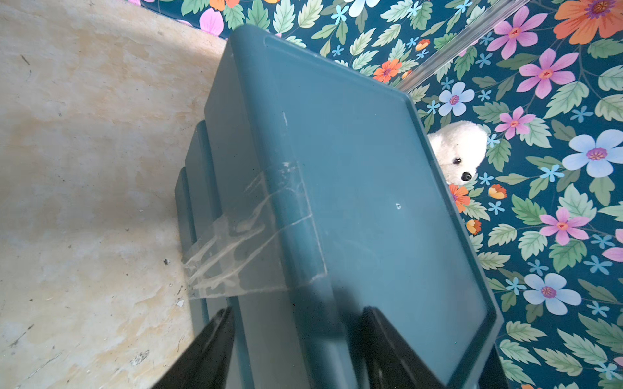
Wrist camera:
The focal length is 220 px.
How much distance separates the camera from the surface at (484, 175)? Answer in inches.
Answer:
23.2 inches
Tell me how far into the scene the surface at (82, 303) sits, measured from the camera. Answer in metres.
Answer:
0.199 metres
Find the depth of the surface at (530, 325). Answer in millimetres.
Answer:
539 millimetres
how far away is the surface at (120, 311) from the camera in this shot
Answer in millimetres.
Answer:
212 millimetres
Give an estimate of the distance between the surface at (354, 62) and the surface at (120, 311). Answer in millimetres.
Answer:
660 millimetres
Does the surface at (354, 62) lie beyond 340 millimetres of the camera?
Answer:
yes
